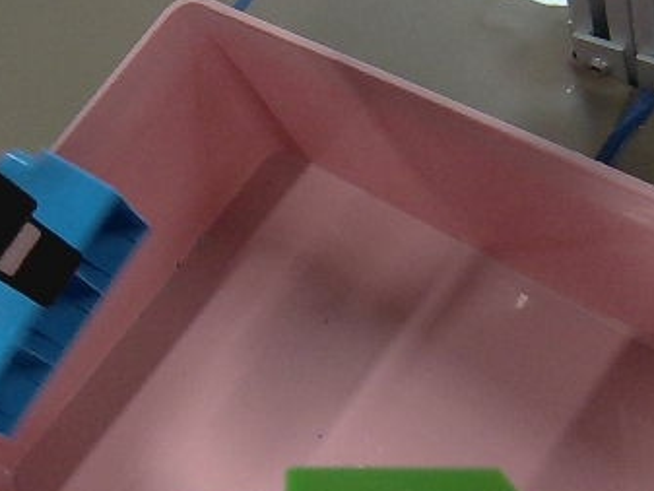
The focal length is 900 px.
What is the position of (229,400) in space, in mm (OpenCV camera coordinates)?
(-45, 72, 414)

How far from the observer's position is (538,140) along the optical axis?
0.991 feet

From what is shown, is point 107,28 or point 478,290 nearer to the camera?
point 478,290

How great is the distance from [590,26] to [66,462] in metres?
0.314

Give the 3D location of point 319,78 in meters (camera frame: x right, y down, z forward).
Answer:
(-0.003, -0.068, 0.376)

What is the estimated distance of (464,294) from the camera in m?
0.399

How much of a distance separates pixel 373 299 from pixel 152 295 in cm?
11.9

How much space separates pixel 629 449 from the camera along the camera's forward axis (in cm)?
34.2

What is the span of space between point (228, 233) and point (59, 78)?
20.1 centimetres

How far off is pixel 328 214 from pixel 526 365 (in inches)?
5.00

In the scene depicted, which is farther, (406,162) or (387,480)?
(406,162)

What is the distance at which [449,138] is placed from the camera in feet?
1.108

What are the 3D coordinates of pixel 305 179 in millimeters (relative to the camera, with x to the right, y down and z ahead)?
(-11, -33, 463)

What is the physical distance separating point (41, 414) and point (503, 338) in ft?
0.746

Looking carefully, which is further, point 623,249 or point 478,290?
point 478,290

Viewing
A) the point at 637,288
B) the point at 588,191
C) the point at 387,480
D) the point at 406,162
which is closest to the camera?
the point at 387,480

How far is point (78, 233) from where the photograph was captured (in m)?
0.309

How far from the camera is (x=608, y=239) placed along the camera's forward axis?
12.44 inches

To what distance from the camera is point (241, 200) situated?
1.543ft

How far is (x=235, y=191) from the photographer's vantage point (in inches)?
18.59

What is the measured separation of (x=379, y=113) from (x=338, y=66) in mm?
25

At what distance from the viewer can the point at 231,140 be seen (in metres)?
0.456

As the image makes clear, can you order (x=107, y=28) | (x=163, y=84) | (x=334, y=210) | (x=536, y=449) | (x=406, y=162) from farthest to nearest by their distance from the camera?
(x=107, y=28) > (x=334, y=210) > (x=163, y=84) > (x=406, y=162) > (x=536, y=449)
